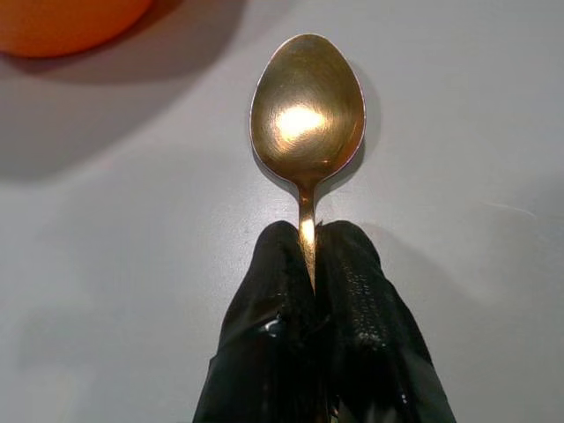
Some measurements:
Estimate how far from the lens the spot at <223, 250> is. I need it in millimetres. Format: JSON
=> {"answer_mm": 115}
If I'm looking through this camera, how far away is the spot at <308, 97>, in millimetres? Format: JSON
=> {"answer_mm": 115}
What is the depth value of the spot at <377, 296>, in millimetres? Format: JSON
=> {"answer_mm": 65}
Need the farther of the spot at <16, 366> and the spot at <103, 62> from the camera. Format: JSON
=> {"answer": "spot at <103, 62>"}
Which is at less depth: the spot at <290, 226> or the spot at <134, 238>? Format: JSON
=> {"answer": "spot at <290, 226>"}
